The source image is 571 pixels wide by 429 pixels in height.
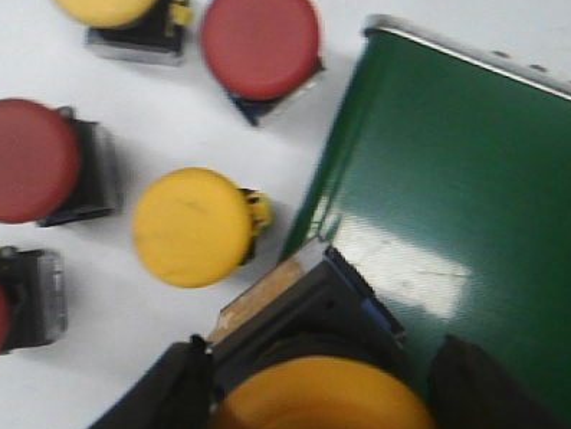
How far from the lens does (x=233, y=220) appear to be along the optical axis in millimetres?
224

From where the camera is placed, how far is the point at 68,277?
296mm

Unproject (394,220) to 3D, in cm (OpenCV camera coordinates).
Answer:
(3.5, 0.2, 22.6)

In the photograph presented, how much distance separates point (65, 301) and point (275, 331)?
175 millimetres

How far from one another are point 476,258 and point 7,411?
0.200 meters

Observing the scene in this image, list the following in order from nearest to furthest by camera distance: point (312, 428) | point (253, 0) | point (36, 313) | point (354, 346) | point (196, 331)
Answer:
point (312, 428) → point (354, 346) → point (253, 0) → point (36, 313) → point (196, 331)

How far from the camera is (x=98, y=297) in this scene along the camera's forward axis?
0.296m

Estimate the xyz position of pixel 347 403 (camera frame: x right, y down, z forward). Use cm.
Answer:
(0.9, 2.8, 10.4)

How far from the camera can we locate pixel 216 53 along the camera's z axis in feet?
0.729

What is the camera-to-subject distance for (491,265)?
22.6 centimetres

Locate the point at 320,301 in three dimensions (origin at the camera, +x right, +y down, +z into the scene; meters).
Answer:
(0.007, 0.018, 0.144)

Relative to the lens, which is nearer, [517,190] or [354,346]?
[354,346]

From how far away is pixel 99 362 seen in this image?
296mm

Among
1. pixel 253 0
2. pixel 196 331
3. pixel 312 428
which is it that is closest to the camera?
pixel 312 428

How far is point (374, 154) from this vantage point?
0.745ft

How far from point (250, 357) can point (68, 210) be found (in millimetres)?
138

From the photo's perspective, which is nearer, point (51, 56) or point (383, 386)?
point (383, 386)

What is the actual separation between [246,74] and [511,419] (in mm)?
154

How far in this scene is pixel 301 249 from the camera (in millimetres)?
166

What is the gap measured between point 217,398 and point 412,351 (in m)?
0.096

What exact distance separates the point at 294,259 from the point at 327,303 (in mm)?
21

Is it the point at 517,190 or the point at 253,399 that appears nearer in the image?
the point at 253,399

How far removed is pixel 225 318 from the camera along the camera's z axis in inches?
6.47
